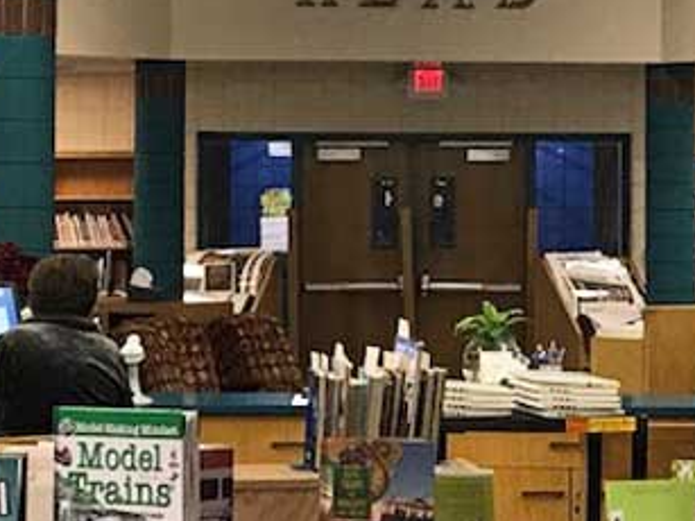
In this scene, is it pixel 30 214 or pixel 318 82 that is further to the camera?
pixel 318 82

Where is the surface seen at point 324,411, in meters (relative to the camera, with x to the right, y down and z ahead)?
(-0.06, 0.37, 5.43)

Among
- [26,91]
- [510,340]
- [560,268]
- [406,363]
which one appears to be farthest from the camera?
[560,268]

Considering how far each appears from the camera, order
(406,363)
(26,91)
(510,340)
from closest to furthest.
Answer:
(406,363), (510,340), (26,91)

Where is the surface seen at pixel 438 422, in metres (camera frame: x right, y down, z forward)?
(0.24, 0.43, 5.72)

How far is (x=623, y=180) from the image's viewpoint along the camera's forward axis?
56.7 ft

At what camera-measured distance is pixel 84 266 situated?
23.3 ft

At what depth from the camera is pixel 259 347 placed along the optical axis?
12.0 meters

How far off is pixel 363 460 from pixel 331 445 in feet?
0.21

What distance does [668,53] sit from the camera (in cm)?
1572

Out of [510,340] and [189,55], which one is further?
[189,55]

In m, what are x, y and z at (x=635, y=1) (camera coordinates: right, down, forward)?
(2.08, -1.88, 15.79)

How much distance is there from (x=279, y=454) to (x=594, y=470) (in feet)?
3.99

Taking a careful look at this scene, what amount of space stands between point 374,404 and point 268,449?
9.15 ft

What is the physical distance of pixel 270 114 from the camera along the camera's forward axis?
17.3 m

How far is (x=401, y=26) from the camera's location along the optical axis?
1571cm

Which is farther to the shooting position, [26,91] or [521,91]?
[521,91]

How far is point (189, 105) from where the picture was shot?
1732 cm

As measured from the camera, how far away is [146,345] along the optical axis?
429 inches

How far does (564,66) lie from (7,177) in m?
6.05

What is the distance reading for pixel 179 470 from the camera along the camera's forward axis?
147 inches

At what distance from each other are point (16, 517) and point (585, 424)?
464 cm

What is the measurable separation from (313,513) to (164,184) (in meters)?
10.9
